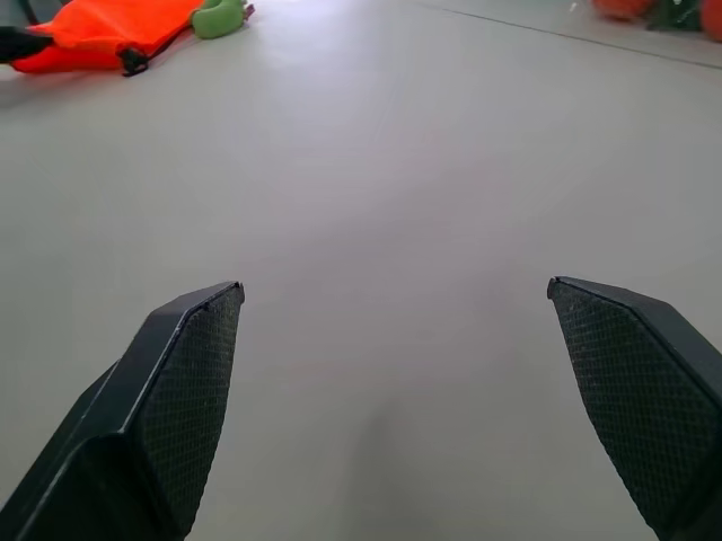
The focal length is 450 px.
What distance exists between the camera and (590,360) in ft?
0.275

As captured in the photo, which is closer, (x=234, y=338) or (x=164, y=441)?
(x=164, y=441)

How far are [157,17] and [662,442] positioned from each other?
0.519m

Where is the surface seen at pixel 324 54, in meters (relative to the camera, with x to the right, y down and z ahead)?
(-0.024, -0.173, 0.353)

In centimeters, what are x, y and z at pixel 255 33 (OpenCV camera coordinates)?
(-9.6, -23.0, 42.7)

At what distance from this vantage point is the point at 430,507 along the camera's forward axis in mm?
93

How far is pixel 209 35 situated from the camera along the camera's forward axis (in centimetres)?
42.5

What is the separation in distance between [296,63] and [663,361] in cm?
34.5

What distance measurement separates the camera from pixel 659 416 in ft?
0.213

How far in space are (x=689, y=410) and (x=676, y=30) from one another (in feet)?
1.097

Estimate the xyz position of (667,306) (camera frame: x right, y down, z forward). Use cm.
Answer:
(5.2, 0.6, 7.3)

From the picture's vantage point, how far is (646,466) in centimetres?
6.7

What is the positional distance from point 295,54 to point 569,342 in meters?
0.346

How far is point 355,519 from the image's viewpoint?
96mm

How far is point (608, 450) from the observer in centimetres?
7.7

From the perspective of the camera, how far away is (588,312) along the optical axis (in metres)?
0.085

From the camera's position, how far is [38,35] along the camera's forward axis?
15.25 inches

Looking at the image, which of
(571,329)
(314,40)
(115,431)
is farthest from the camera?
(314,40)

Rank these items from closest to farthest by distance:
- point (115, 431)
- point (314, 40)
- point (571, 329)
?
point (115, 431) → point (571, 329) → point (314, 40)

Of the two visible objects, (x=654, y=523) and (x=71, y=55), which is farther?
(x=71, y=55)

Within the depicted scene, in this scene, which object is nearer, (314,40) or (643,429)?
(643,429)

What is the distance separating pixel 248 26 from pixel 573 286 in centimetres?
46.0

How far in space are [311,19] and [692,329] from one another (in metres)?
0.456
